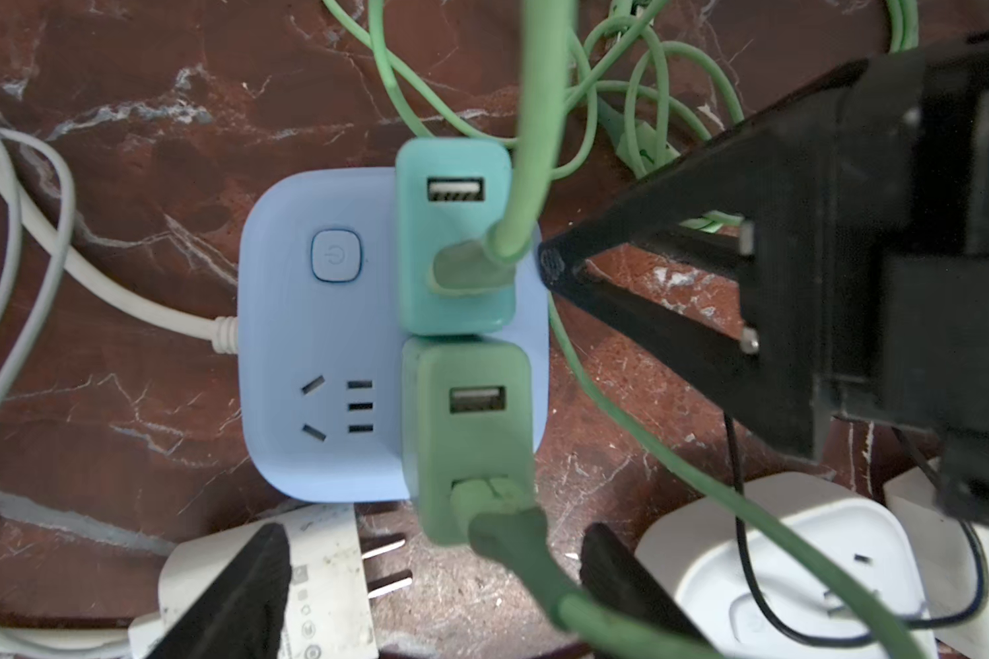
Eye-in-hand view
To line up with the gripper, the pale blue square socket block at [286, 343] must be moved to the right in this image.
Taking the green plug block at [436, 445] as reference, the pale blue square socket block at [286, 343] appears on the left side in the photo.
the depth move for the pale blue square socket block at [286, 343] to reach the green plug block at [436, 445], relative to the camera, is closer
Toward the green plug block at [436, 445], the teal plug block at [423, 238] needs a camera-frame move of 0.3 centimetres right, 4.1 centimetres down and 0.2 centimetres back.
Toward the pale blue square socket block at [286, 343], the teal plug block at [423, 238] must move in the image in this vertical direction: down.
